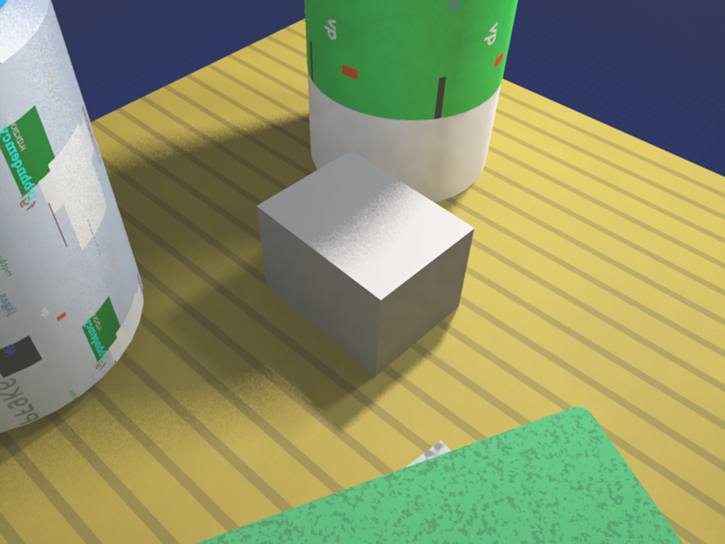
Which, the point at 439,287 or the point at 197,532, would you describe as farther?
the point at 439,287

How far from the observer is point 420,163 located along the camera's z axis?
0.252 m

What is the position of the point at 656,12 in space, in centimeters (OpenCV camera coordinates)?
(85.1, -75.1, 194.7)

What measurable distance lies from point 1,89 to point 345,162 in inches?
4.39

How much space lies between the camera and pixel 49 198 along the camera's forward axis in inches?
6.21

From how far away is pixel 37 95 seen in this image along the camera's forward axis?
14.6 centimetres

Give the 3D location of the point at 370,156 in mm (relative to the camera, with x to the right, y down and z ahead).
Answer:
(3, -43, 252)

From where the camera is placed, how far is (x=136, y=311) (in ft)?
0.701

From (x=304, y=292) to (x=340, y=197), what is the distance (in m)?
0.033

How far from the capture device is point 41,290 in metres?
0.167

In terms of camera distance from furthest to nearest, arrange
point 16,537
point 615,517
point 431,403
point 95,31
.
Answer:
1. point 95,31
2. point 431,403
3. point 16,537
4. point 615,517

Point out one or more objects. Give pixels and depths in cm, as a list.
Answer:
- block (364,258): 19.5 cm

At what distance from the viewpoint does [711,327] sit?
228 millimetres

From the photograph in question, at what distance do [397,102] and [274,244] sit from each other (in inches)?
2.61

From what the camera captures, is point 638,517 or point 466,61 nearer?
point 638,517

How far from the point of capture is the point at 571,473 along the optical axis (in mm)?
158

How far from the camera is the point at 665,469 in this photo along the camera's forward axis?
0.631 feet

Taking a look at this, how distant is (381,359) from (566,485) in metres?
0.069
